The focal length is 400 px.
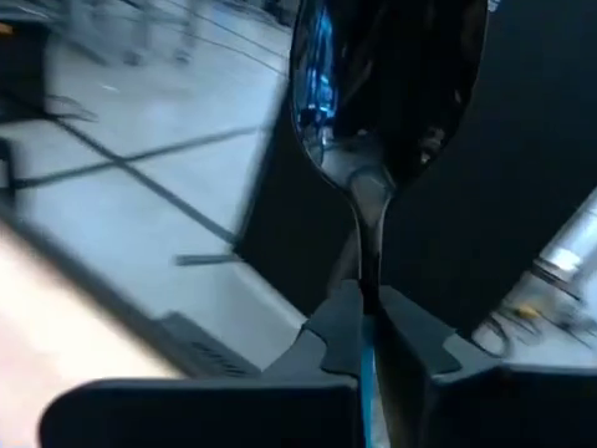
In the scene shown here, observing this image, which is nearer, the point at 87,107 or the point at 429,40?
the point at 429,40

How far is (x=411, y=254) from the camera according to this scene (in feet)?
4.238

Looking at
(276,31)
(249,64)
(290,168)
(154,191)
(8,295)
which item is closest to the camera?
(8,295)

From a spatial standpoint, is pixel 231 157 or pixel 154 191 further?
pixel 231 157

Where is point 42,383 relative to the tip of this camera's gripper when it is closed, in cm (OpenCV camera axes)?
(-23.4, 11.6, 24.3)

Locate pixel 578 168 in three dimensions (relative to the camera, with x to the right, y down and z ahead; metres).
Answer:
(0.749, -0.148, 1.021)

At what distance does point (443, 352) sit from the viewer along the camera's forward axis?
6.4cm

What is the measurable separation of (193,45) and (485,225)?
3.850 meters

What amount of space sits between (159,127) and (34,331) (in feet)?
7.947

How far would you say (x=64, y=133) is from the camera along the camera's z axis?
2215 millimetres

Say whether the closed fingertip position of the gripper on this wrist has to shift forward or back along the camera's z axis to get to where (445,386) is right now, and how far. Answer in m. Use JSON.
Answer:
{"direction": "back", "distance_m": 0.057}

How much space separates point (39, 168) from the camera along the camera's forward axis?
6.257ft

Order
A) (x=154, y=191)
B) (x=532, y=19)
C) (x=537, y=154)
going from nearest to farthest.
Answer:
(x=532, y=19) → (x=537, y=154) → (x=154, y=191)

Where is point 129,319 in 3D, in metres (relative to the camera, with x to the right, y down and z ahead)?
(-0.170, 0.096, 0.417)

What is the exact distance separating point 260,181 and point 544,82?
97.6 centimetres

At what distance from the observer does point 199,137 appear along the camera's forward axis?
2.675 metres

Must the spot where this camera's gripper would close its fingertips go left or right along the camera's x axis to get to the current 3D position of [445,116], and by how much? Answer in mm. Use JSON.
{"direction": "right", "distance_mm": 19}

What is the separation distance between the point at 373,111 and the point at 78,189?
2052mm

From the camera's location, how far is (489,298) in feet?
4.232

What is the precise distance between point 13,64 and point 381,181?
2487 millimetres

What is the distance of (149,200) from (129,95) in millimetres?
1266

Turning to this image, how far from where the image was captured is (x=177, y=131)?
8.668ft

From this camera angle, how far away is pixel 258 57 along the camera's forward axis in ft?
14.714

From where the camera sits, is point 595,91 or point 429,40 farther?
point 595,91

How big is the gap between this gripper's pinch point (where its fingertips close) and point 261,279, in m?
1.619

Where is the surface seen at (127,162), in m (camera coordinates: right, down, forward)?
(-0.904, -0.327, 2.193)

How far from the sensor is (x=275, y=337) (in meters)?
1.548
